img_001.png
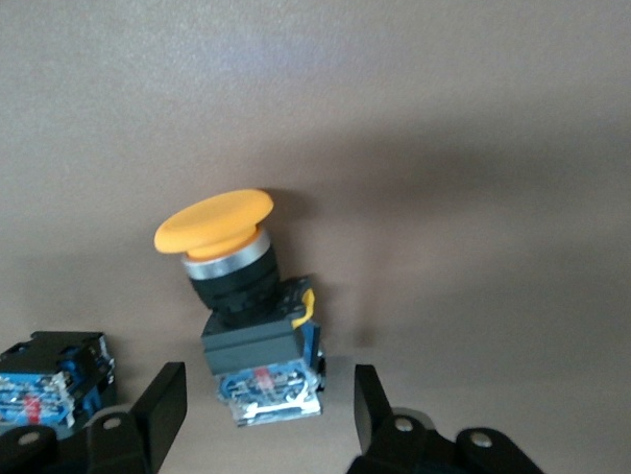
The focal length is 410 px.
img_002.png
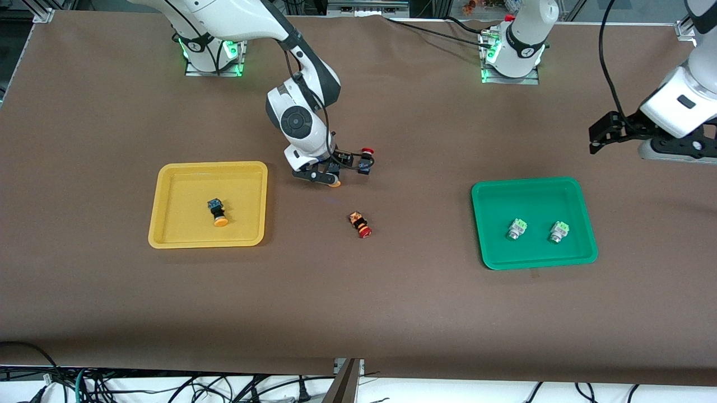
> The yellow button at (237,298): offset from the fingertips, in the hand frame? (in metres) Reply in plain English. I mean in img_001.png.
0.009 m to the left, 0.044 m up and 0.031 m back from the fingertips.
